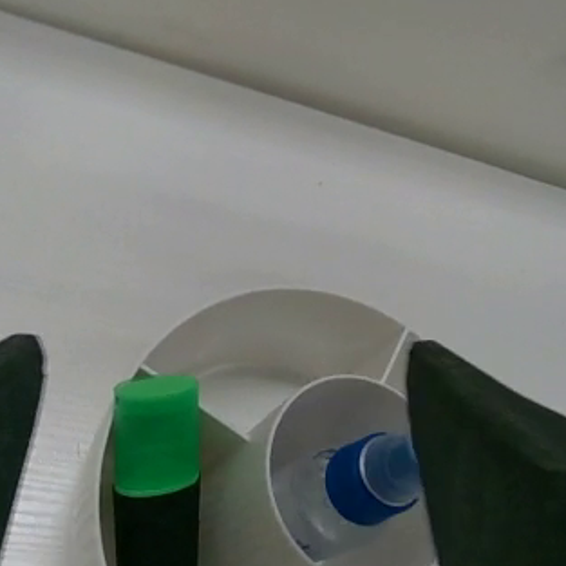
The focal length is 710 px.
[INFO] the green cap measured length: 4 cm
